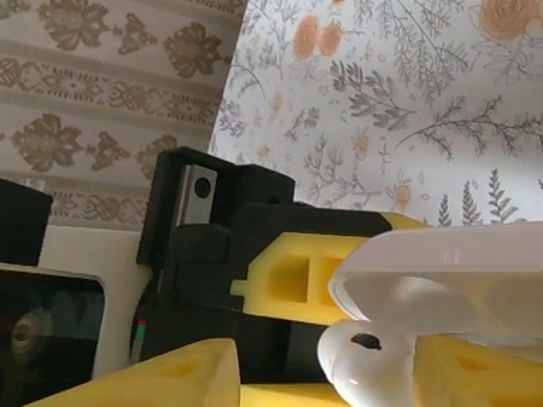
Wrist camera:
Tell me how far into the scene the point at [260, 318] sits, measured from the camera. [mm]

approximately 153 millimetres

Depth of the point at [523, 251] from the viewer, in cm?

approximately 7.9 centimetres

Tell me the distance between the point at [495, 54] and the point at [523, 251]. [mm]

approximately 250 millimetres

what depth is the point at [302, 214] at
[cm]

approximately 13.0 centimetres

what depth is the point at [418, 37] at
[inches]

approximately 13.8 inches

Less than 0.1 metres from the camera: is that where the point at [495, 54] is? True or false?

false

